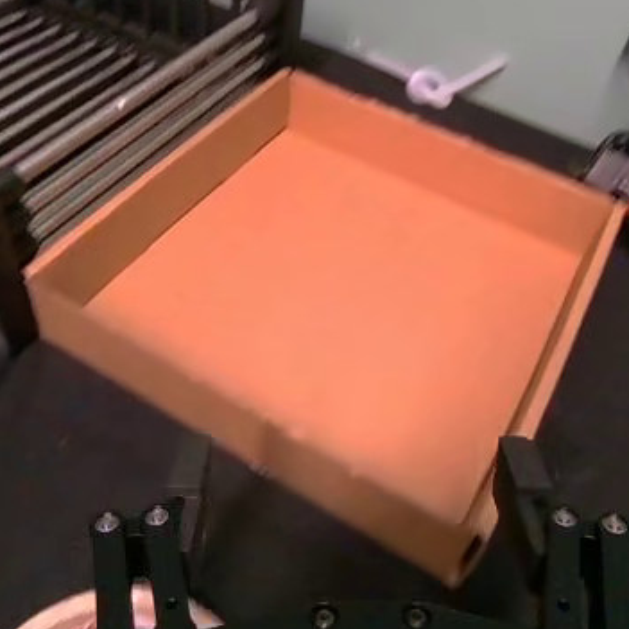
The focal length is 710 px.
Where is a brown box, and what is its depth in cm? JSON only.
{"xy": [348, 289], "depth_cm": 34.1}
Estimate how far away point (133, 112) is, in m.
0.34
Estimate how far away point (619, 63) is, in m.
0.41
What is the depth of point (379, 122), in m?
0.40
